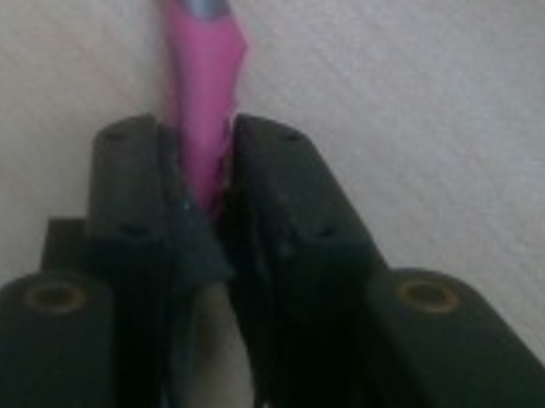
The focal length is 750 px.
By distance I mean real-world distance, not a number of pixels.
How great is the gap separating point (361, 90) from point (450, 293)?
53mm

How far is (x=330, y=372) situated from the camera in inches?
3.09

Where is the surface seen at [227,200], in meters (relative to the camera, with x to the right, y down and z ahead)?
(-0.006, 0.000, 0.095)

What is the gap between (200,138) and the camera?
0.303 feet

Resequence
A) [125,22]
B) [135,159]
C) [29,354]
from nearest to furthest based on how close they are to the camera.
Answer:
[29,354], [135,159], [125,22]

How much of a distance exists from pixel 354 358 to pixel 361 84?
0.06 meters

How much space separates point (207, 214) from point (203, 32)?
23 mm

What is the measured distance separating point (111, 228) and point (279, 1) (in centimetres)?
5.8

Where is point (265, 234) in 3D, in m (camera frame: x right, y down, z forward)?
(-0.001, 0.003, 0.081)

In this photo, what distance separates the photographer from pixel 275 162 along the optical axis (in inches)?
3.36

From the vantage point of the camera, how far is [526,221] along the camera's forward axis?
12.8 cm

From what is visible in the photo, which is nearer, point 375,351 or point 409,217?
point 375,351

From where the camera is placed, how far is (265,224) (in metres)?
0.08

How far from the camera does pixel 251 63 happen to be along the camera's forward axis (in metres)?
0.12

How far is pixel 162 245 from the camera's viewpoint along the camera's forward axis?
0.07 m

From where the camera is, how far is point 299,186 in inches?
3.22

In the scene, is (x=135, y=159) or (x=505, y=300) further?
(x=505, y=300)

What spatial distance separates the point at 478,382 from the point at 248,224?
0.03 metres

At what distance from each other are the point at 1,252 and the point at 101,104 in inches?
1.11

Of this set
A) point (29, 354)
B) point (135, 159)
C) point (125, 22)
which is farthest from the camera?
point (125, 22)

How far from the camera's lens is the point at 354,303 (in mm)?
75

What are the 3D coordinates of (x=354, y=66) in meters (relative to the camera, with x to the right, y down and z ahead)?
(0.012, -0.021, 0.119)
